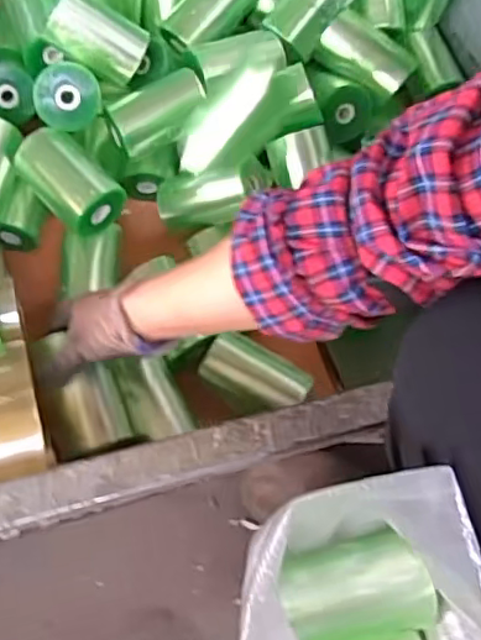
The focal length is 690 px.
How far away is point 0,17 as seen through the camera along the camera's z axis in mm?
802

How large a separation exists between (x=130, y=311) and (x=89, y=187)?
0.640 feet

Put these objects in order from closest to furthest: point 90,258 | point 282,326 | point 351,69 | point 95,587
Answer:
point 282,326
point 95,587
point 90,258
point 351,69

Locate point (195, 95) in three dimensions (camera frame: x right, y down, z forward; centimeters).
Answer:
(-4.8, -24.2, 73.2)

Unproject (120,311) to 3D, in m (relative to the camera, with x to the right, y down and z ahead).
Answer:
(-0.092, -0.007, 0.526)

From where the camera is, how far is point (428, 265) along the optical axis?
1.097 ft

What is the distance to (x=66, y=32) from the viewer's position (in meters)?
0.69

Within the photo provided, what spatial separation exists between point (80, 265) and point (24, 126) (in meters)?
0.16

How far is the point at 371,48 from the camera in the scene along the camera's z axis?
0.78 metres

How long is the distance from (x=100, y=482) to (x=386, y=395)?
218 millimetres

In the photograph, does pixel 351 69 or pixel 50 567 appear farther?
pixel 351 69

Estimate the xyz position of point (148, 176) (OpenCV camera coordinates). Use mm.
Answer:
(-103, -161, 761)

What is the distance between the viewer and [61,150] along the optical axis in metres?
0.69

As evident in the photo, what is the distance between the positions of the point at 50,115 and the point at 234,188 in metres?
0.20

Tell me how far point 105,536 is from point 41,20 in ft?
1.81

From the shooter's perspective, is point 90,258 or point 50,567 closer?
point 50,567

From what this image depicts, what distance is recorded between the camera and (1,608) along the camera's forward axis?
0.61 m

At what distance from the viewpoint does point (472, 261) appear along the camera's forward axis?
1.063 ft

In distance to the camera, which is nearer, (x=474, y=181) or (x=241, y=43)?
(x=474, y=181)

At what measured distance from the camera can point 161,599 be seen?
0.63 m

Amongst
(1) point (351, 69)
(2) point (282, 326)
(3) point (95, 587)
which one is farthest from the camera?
(1) point (351, 69)

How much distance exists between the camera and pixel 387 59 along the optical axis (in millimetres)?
778

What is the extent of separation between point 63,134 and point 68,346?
0.832 feet
